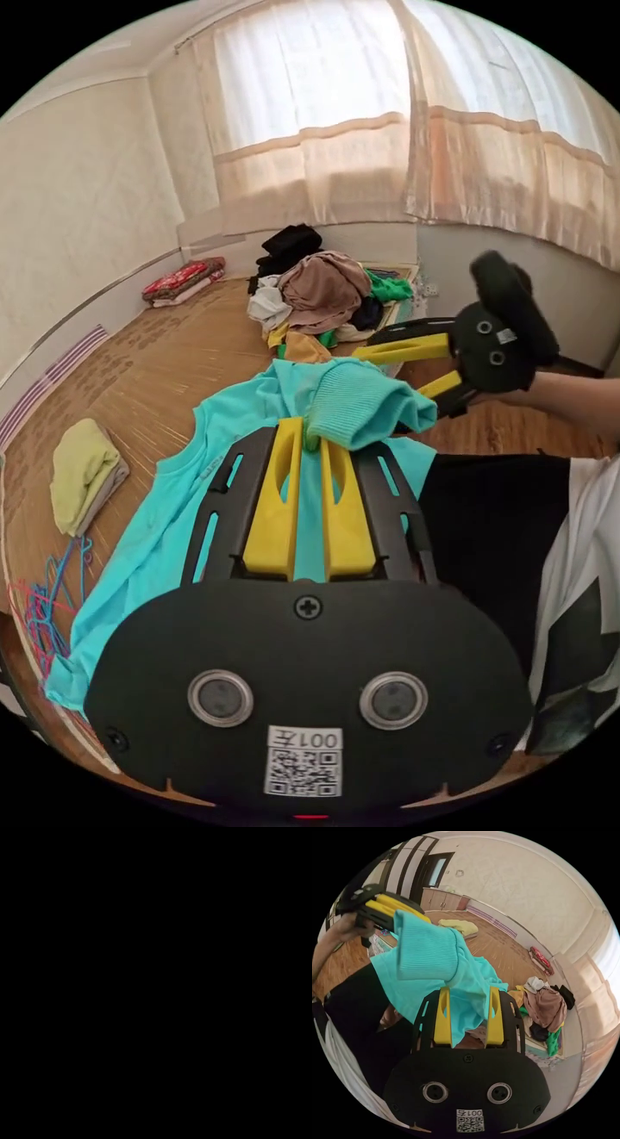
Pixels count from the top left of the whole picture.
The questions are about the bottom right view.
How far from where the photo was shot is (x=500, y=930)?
152.0 centimetres

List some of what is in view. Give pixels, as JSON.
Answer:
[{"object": "cuff", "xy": [424, 952]}]

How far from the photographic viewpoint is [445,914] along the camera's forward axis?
932mm

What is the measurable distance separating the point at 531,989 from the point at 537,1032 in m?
0.25

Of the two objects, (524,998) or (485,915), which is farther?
(485,915)

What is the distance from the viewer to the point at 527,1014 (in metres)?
0.41

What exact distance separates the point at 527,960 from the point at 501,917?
1.07 meters

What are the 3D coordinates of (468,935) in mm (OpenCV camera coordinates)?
(12, -410, 643)

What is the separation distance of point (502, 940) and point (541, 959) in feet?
2.60

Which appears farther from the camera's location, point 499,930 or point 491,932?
point 499,930

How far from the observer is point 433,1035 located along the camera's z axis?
61 millimetres

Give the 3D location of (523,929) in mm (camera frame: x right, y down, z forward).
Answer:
(1136, -1171, 1395)

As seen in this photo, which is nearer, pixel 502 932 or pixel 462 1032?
pixel 462 1032

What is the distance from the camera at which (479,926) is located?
1090 millimetres

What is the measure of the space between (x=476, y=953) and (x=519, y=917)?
1665 millimetres

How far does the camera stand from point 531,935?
4.560 feet

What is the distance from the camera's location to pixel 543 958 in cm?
120.6

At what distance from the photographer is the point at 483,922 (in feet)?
4.46
